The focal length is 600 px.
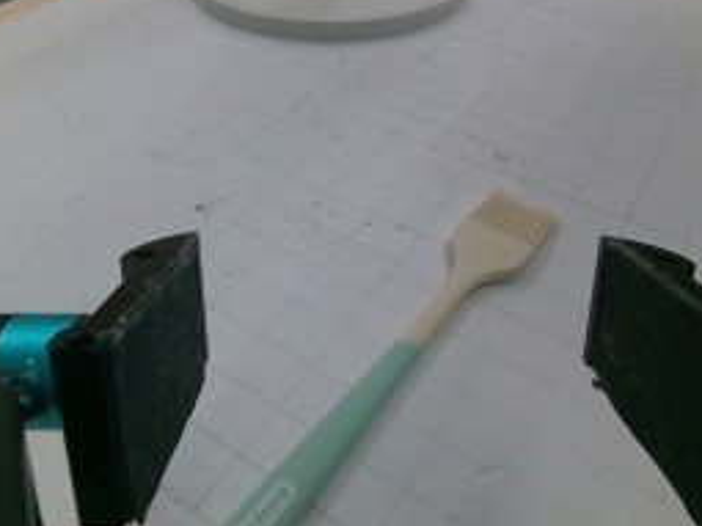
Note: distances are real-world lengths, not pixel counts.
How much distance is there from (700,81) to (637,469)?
10.44 inches

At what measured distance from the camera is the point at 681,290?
0.083 m

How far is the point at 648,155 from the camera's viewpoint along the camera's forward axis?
0.297 metres

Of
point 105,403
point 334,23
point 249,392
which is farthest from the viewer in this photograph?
point 334,23

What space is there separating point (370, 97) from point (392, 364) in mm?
176

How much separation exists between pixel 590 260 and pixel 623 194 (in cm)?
5.0

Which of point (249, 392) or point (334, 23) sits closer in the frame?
point (249, 392)

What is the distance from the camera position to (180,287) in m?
0.093

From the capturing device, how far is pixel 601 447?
0.620 feet

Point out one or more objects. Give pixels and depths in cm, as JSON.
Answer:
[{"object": "mint handle", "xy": [348, 417], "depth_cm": 19.1}]

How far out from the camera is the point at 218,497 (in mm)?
176

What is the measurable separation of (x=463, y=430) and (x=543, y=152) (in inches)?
6.36

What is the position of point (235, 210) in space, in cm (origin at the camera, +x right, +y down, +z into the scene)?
(-5.1, -2.3, 26.2)

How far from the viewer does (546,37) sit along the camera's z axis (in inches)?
15.18

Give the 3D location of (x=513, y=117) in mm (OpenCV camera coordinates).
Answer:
(86, -78, 318)

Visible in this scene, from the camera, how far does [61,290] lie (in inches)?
9.00

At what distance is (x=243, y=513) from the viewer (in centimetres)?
17.1

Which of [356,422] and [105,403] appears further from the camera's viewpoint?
[356,422]
